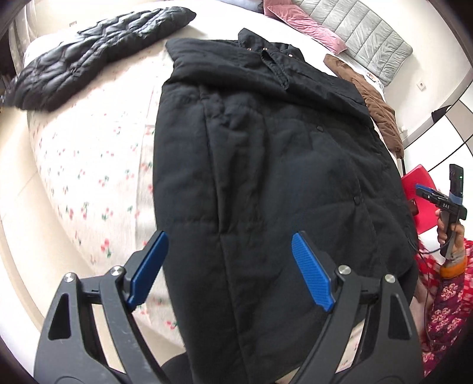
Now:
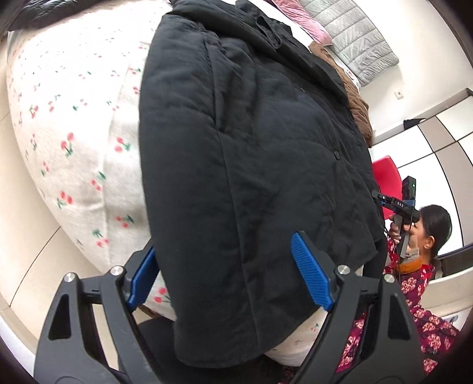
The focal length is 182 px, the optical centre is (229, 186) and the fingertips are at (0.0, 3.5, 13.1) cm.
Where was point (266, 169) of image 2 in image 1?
[268, 254]
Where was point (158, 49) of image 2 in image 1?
[160, 144]
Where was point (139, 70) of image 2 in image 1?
[150, 165]
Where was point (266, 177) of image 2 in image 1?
[268, 262]
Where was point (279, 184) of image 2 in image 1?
[281, 265]
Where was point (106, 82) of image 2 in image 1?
[123, 187]
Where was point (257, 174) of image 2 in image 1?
[258, 263]
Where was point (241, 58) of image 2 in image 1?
[247, 121]
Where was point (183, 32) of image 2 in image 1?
[182, 111]
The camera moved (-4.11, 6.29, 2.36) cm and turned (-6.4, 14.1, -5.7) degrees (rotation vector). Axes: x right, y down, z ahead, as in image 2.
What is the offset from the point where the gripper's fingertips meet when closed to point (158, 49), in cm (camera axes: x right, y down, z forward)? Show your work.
Match in image 1: (160, 144)
Lens distortion: too large to triangulate
Depth ≈ 13.6 cm
Right of the camera ≈ -7.3 cm
Down from the camera ≈ -14.0 cm
From the fingertips = (right, down, depth) - fingertips = (-7.3, -14.0, 13.6) - (0.0, 3.5, 13.1) = (-7.3, -17.5, 0.5) cm
Is that point where the fingertips would close? no
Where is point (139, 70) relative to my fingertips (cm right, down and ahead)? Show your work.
Match in image 1: (150, 165)
Lens distortion: too large to triangulate
Depth ≈ 14.3 cm
Right of the camera ≈ -9.3 cm
Down from the camera ≈ -11.9 cm
From the fingertips = (right, down, depth) - fingertips = (-9.3, -11.9, 14.3) - (0.0, 3.5, 13.1) = (-9.3, -15.4, 1.2) cm
Is that point where the fingertips would close? no
